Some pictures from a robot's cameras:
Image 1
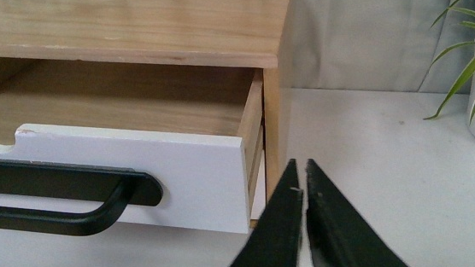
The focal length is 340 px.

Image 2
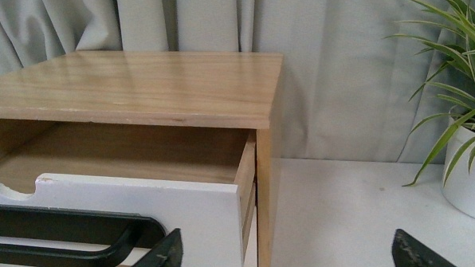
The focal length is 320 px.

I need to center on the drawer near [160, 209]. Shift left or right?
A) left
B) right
A
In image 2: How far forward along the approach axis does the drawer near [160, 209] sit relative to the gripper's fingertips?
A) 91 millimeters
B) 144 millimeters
A
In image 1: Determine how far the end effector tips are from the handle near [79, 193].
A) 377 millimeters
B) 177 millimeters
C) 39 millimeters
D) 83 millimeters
B
